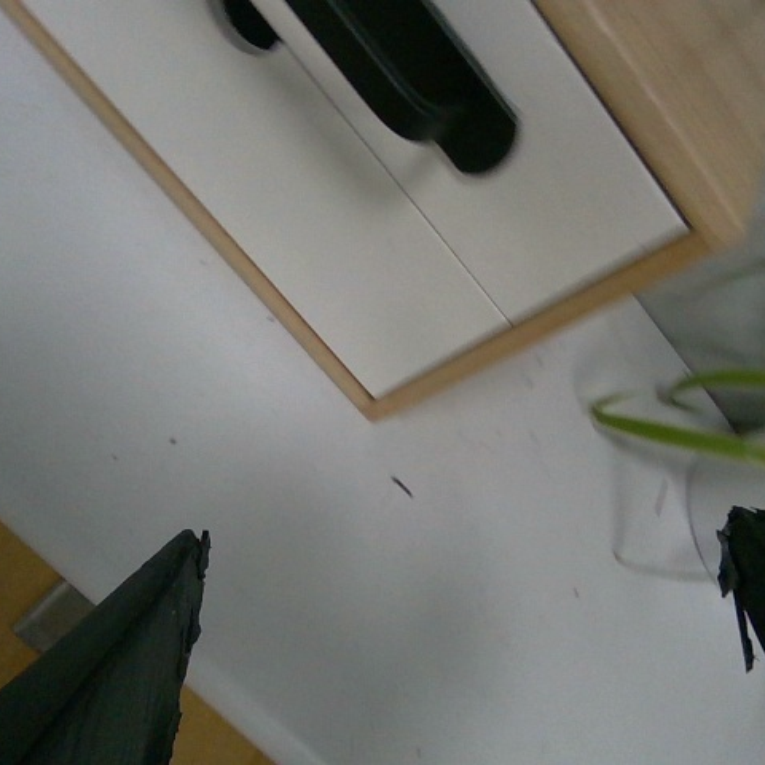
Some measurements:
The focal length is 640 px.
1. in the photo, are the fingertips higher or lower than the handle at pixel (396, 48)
lower
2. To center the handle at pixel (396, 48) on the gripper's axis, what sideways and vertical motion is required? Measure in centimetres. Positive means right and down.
[-0.5, -6.3]
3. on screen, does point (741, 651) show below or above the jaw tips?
below
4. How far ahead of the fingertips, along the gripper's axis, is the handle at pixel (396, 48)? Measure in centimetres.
15.1
